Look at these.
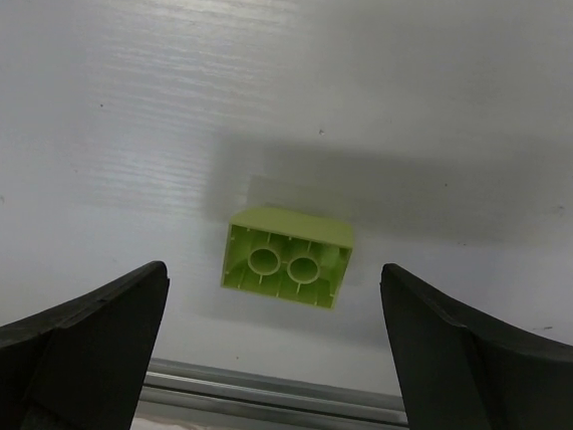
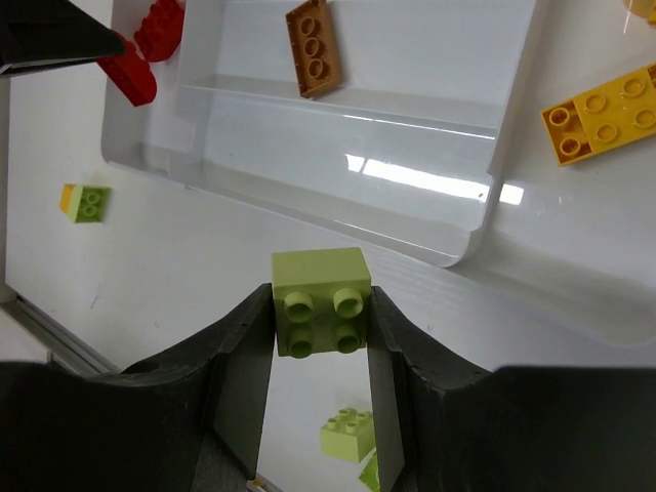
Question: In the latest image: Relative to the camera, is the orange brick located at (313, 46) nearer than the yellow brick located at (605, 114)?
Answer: No.

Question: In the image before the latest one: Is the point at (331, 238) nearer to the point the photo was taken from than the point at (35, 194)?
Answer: Yes.

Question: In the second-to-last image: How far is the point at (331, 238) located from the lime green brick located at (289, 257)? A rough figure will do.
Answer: Approximately 18 mm.

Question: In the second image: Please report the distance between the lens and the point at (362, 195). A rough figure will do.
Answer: Maybe 288 mm.

